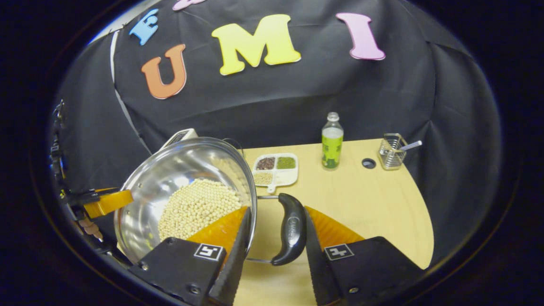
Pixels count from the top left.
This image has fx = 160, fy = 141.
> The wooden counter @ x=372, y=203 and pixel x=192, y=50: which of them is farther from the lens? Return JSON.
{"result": "pixel x=192, y=50"}
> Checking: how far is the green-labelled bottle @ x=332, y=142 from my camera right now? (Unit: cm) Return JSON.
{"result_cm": 40.8}
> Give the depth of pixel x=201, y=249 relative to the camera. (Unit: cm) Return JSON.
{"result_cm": 6.5}
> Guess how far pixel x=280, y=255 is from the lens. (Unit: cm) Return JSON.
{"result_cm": 9.2}
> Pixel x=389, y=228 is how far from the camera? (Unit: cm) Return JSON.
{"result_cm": 25.9}
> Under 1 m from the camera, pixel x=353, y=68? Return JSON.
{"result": true}
